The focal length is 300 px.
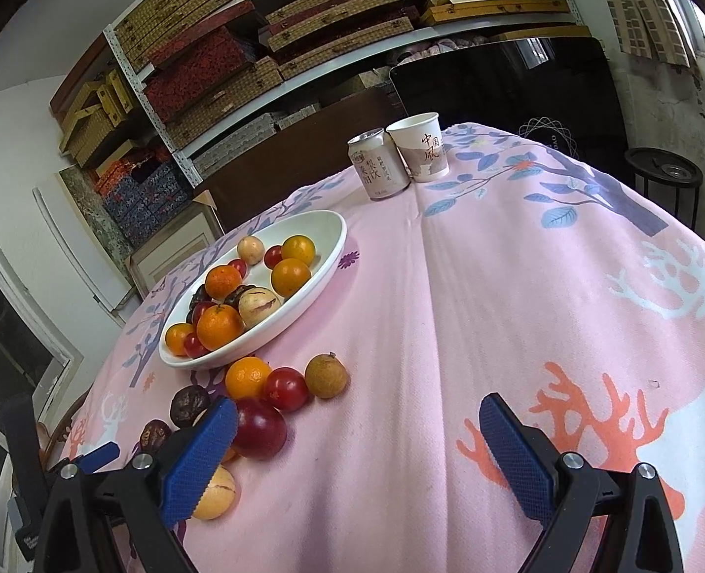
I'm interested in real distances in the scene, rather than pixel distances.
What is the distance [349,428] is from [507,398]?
3.55 inches

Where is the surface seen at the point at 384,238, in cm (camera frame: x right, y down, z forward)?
(3.3, -5.1, 31.9)

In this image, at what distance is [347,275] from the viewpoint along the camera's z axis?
0.966ft

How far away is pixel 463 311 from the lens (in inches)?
7.38

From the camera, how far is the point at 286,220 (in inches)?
16.48

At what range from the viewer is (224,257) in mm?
429

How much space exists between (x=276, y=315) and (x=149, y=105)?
134.5 centimetres

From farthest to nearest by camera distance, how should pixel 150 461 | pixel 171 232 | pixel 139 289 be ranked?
1. pixel 139 289
2. pixel 171 232
3. pixel 150 461

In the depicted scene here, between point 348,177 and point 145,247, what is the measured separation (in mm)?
1249

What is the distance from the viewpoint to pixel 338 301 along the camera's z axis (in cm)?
26.7

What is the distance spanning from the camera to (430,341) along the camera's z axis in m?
0.184

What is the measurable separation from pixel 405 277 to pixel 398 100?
103.1cm

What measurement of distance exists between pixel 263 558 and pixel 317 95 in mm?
1397

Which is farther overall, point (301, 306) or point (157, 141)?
point (157, 141)

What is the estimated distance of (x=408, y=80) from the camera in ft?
2.842

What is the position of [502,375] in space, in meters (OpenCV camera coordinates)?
(0.079, 0.045, 0.141)

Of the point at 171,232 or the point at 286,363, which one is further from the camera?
the point at 171,232

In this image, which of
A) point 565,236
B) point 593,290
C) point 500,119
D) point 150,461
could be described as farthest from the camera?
point 500,119

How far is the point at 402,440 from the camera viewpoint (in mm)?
140

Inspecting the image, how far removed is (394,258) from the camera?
27.9 centimetres

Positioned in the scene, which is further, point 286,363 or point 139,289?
point 139,289

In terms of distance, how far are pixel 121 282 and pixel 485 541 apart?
70.03 inches

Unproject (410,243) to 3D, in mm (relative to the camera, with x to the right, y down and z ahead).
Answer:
(55, -41, 286)
